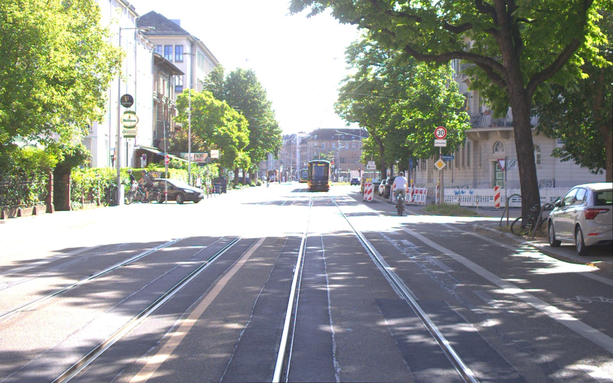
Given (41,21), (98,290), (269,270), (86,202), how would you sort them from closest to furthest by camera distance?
1. (98,290)
2. (269,270)
3. (41,21)
4. (86,202)

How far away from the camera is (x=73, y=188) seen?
1726 inches

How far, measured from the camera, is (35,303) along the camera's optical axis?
42.4ft

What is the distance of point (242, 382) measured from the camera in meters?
8.16

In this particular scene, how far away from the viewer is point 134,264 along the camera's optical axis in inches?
744

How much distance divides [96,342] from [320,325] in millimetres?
2506

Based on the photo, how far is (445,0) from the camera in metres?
35.0

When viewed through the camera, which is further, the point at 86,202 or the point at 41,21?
the point at 86,202

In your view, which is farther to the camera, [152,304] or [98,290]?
[98,290]

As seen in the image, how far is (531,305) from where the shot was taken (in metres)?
13.4

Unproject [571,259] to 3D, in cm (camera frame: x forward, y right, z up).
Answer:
(2200, 536, -144)

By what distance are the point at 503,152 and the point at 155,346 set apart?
59062mm

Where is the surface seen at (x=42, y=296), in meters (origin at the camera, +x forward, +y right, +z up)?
(13.61, -3.26, -1.35)

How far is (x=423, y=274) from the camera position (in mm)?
17611

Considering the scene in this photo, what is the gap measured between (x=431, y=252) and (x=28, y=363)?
14188 mm

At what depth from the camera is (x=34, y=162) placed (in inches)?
1494

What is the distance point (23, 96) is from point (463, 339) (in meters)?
24.1

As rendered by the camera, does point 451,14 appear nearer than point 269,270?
No

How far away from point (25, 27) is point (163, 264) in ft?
53.2

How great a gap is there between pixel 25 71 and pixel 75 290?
19804 millimetres

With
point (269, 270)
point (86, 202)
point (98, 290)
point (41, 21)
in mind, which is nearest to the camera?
point (98, 290)

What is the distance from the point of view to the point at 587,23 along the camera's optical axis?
29.0m

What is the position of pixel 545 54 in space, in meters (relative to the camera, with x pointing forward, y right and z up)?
(31.38, 6.90, 3.79)
